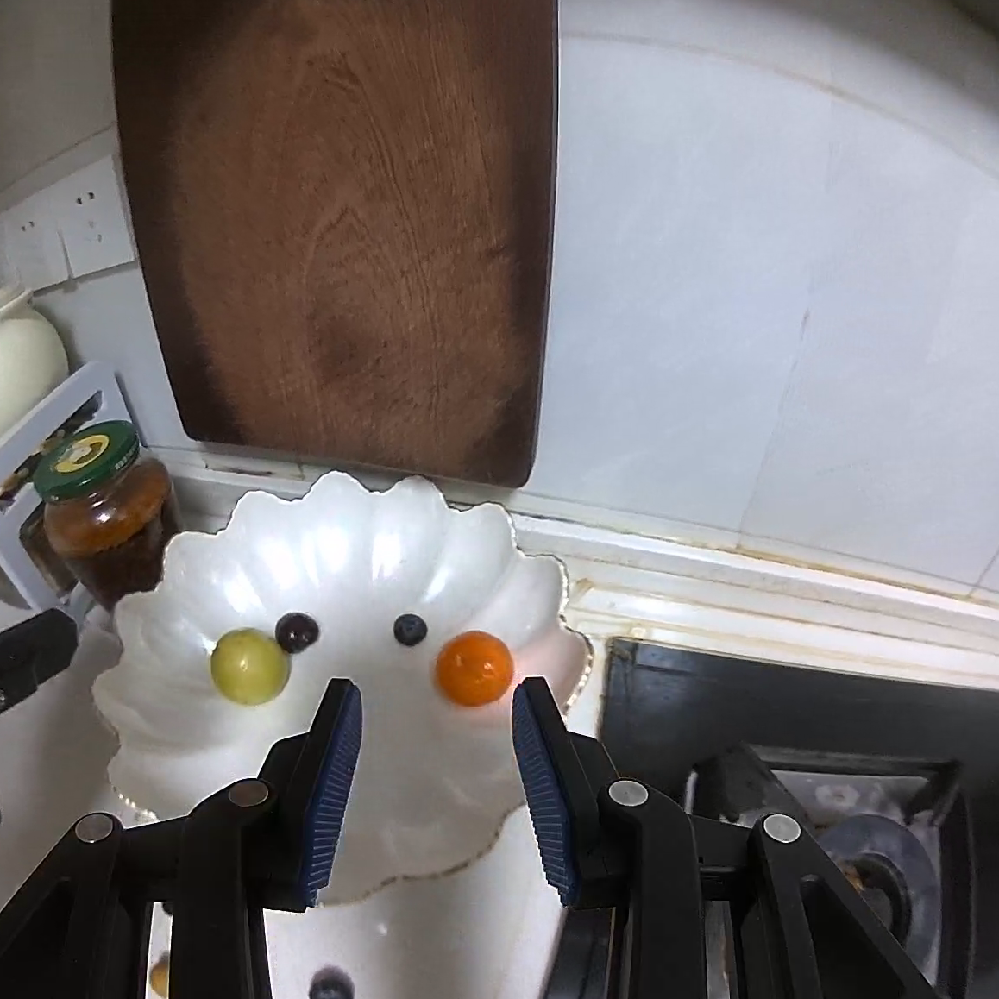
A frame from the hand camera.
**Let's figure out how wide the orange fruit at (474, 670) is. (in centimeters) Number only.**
4.4

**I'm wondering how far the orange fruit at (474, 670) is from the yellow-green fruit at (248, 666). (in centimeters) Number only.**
13.0

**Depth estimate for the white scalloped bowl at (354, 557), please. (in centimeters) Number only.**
38.0

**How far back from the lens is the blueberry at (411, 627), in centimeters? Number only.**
33.7

